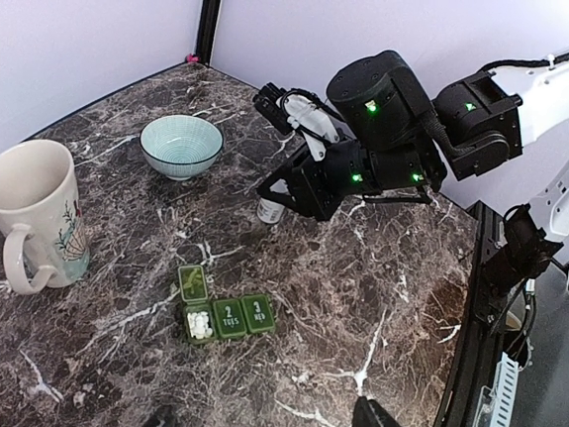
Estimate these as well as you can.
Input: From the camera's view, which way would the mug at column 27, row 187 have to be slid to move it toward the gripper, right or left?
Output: right
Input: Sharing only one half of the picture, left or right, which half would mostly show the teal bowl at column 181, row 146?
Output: left
